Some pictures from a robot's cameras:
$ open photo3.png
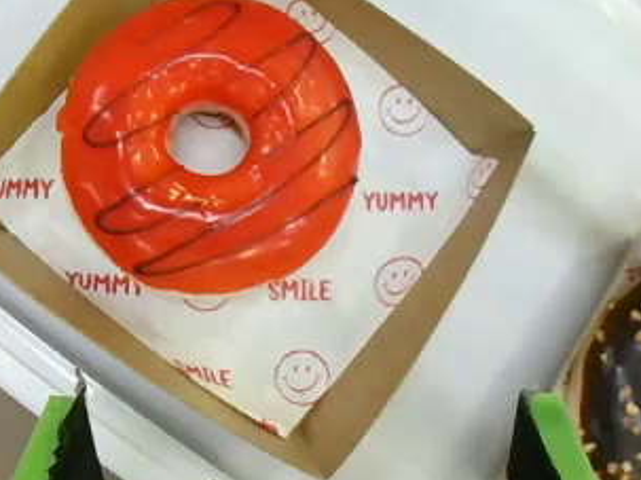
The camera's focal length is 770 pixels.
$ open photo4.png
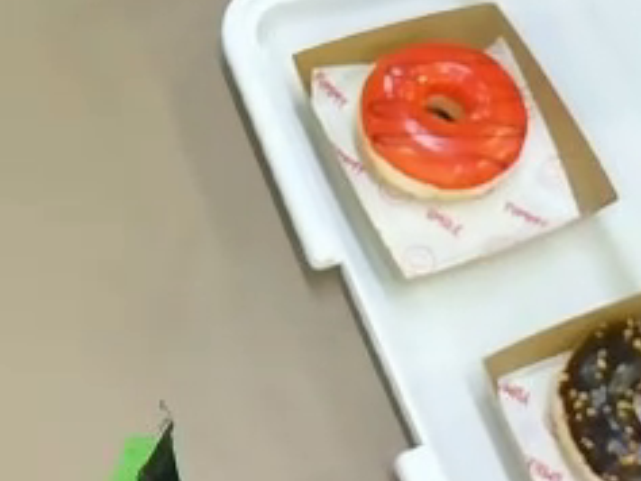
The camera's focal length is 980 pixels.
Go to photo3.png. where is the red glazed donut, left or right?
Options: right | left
left
